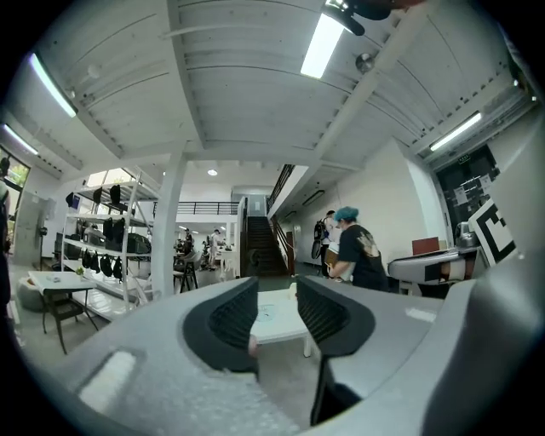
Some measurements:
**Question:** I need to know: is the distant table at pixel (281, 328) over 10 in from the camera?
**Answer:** Yes

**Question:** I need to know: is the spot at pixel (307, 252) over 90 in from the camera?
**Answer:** Yes

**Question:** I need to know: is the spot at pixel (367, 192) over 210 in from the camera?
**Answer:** No

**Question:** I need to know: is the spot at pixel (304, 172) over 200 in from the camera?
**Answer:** No

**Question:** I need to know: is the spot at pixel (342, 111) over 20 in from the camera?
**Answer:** Yes

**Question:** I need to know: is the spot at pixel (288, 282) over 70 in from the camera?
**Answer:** Yes

